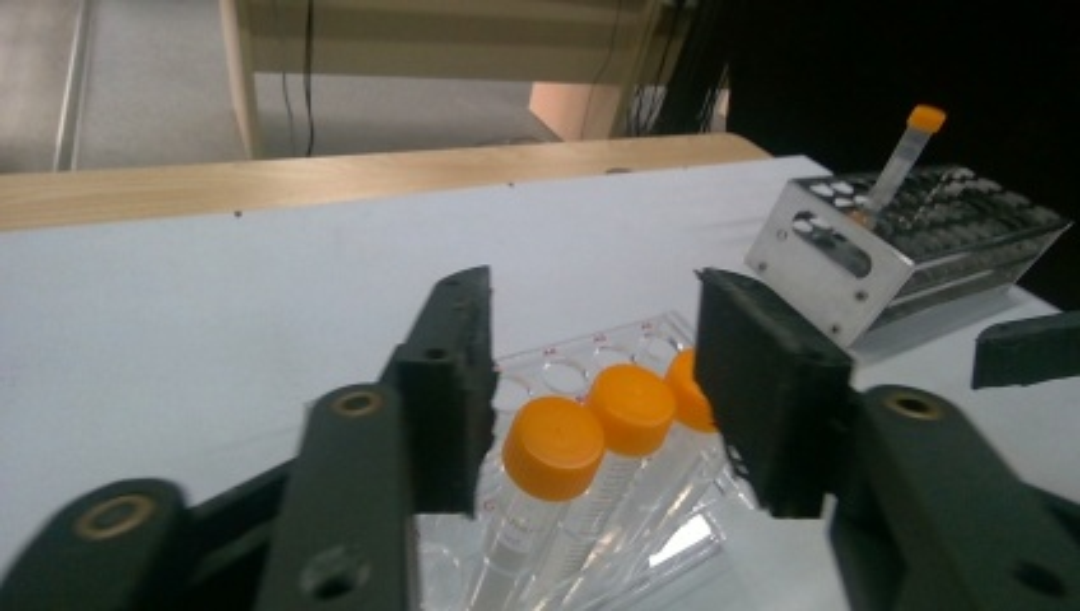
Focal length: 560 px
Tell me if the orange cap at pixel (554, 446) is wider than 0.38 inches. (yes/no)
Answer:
yes
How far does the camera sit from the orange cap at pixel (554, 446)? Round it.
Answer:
5 inches
